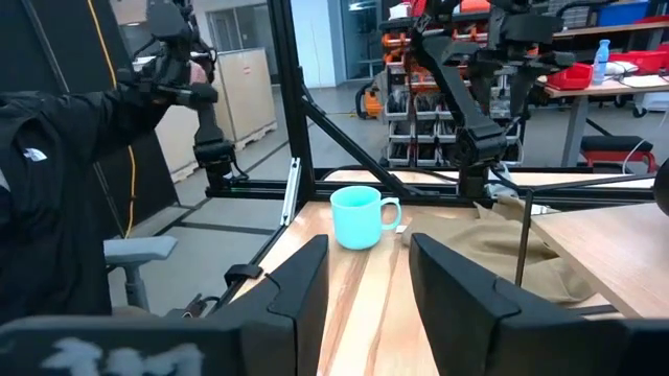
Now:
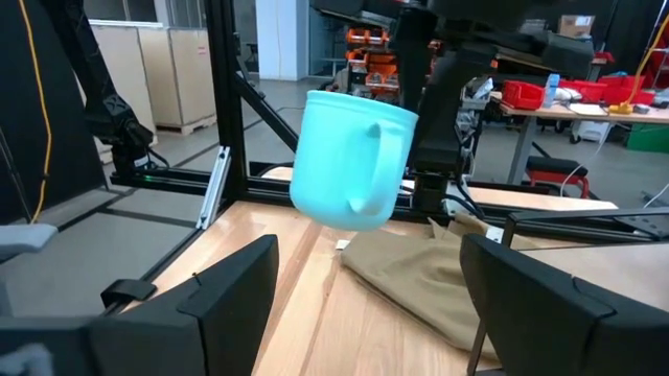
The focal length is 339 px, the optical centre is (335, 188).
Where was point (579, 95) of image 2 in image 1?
[635, 67]
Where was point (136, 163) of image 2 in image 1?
[224, 178]
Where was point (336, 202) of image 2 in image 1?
moved
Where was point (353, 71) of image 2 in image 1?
[392, 73]
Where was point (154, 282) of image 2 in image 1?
[259, 265]
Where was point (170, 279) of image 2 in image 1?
[270, 264]
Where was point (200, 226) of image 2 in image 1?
[283, 223]
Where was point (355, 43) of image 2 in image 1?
[392, 46]
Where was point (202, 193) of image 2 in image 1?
[280, 198]
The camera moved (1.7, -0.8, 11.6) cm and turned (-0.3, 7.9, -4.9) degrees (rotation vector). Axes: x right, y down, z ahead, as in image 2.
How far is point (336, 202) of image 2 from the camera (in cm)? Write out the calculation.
In image 1: it moved, so can't triangulate
Estimated depth ≈ 23.2 cm
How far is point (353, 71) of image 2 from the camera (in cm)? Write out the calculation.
In image 1: (392, 73)
Lens distortion: small
With the camera's turn undone = (392, 73) rotated by (0.3, -7.9, 4.9) degrees = (354, 76)
Shift in y = 76 - 71 = 5 px, too small to triangulate
Estimated depth ≈ 218.8 cm
